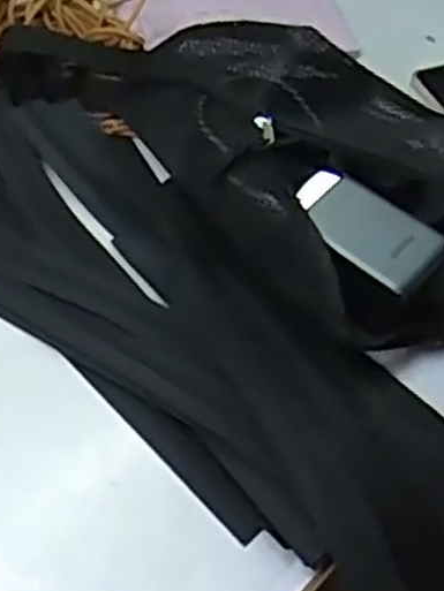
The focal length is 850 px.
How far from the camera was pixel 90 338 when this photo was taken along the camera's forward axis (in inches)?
18.51

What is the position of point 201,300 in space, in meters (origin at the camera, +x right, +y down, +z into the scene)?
(-0.012, 0.002, 0.487)

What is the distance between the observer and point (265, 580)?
0.410 m

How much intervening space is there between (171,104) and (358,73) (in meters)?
0.131

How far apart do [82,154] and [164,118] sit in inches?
2.36

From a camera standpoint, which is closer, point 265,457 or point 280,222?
point 265,457

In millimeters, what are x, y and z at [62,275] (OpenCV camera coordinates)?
(-93, -12, 495)

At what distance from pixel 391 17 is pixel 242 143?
82.4cm

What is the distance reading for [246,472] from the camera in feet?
1.430

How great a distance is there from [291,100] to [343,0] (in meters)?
0.711

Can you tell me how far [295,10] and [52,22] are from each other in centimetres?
21.3

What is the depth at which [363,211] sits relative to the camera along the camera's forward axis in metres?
0.498

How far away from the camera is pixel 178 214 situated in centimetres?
54.3

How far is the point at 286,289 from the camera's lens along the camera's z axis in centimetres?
49.4

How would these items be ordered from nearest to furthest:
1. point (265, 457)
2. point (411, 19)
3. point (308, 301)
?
point (265, 457)
point (308, 301)
point (411, 19)

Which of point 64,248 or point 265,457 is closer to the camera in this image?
point 265,457

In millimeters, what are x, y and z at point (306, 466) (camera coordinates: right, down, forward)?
(41, 84, 440)

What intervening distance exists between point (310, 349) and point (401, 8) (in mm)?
914

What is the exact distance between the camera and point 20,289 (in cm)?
48.6

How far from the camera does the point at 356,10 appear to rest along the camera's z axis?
4.080 ft

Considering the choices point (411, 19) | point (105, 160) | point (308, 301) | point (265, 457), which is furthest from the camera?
point (411, 19)

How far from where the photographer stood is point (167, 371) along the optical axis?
459mm

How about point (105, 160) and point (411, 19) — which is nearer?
point (105, 160)
